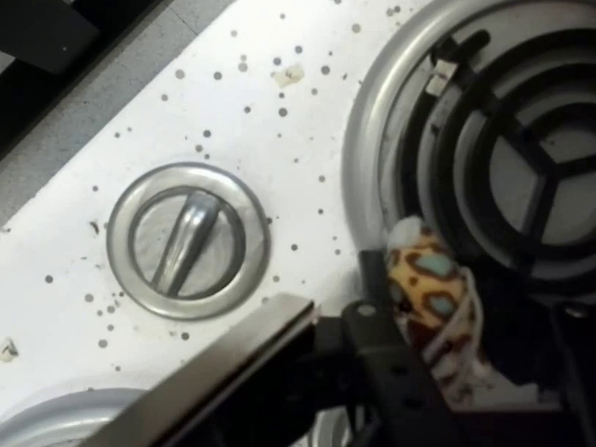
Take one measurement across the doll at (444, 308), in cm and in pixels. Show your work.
Physical size ≈ 2.1 cm
Opposite edges: (396, 320), (480, 301)
Size in the image = sqrt((480 - 396)^2 + (320 - 301)^2) = 86 px
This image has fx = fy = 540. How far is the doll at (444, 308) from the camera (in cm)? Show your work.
Distance = focal length * physical size / size in the image = 540 * 2.1 / 86 = 13.2 cm
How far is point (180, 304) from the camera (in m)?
0.18
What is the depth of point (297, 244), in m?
0.19
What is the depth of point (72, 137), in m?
0.74
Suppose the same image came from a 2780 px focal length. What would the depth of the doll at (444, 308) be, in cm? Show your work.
Distance = focal length * physical size / size in the image = 2780 * 2.1 / 86 = 67.9 cm
